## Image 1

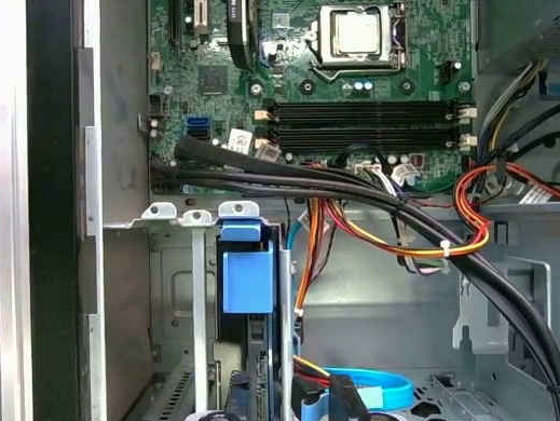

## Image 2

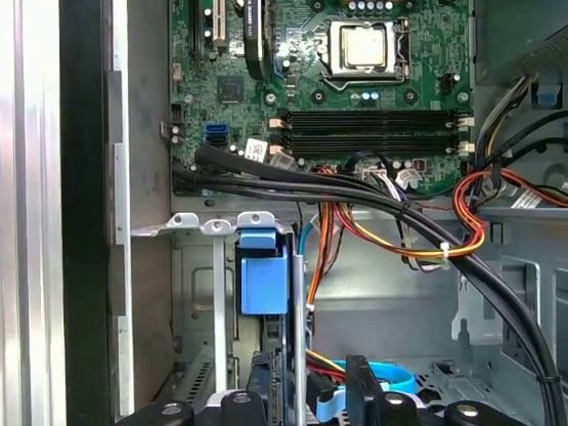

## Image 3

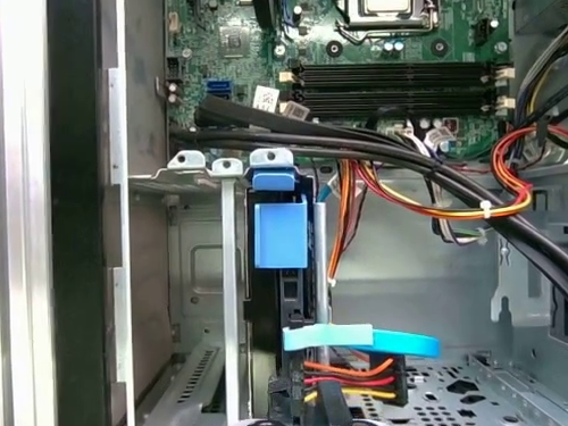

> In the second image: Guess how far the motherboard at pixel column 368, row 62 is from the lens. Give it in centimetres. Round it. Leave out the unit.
32
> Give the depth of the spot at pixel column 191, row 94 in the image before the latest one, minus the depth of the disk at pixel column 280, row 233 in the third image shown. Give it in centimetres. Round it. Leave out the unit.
15
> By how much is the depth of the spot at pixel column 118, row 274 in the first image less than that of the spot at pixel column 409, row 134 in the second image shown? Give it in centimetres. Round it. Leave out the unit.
7
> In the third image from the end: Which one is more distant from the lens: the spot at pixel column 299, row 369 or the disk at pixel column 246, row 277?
spot at pixel column 299, row 369
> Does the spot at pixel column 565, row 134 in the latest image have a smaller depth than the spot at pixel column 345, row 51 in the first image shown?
yes
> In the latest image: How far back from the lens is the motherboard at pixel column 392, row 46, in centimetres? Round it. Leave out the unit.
32
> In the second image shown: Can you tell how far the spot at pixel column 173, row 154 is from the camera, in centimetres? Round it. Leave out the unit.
33
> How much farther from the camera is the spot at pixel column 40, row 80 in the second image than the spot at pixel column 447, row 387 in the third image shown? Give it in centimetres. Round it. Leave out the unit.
5
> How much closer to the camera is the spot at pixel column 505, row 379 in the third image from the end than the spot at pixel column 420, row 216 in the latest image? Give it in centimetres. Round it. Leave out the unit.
5
